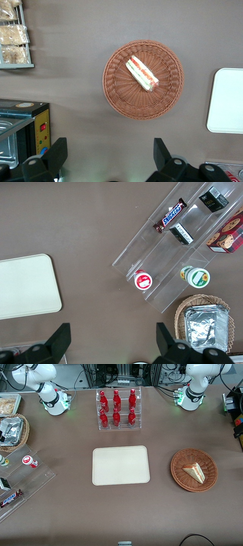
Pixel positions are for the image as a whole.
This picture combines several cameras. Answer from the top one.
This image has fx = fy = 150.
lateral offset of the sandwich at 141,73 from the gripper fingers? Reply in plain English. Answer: The lateral shift required before the jaws line up with the sandwich at 141,73 is 7.7 cm right.
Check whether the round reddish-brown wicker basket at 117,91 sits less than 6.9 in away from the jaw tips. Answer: No
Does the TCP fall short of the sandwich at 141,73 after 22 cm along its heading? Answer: Yes
